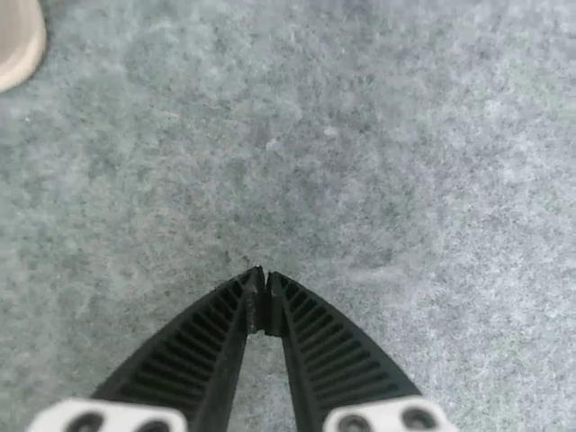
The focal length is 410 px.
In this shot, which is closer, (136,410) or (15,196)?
(136,410)

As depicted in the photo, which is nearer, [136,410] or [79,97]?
[136,410]

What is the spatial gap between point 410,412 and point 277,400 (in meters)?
0.072

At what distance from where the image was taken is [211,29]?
0.128 meters

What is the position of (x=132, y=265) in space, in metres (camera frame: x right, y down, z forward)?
(-0.046, 0.017, 0.125)

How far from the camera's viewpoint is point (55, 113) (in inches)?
4.71

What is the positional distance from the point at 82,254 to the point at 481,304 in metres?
0.137

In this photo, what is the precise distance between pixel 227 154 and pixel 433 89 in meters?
0.076

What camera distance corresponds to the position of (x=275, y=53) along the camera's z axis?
0.433 feet

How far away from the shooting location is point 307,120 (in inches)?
5.31

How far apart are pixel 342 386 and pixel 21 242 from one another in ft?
0.325

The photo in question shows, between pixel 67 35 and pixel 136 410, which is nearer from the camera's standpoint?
pixel 136 410

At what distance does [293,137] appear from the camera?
13.4cm

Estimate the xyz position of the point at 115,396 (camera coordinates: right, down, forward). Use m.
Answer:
(-0.030, 0.033, 0.073)

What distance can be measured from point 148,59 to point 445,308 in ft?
0.426

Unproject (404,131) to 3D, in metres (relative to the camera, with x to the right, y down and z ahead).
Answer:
(0.042, -0.028, 0.142)

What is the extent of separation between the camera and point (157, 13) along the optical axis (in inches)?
4.88

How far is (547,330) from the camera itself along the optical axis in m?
0.156

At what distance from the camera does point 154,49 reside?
0.408 feet

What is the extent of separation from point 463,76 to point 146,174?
0.114m

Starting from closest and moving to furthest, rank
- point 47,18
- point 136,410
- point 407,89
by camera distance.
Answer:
1. point 136,410
2. point 47,18
3. point 407,89

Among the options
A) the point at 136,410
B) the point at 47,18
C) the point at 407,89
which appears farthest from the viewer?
the point at 407,89

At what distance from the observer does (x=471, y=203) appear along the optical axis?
0.486 ft
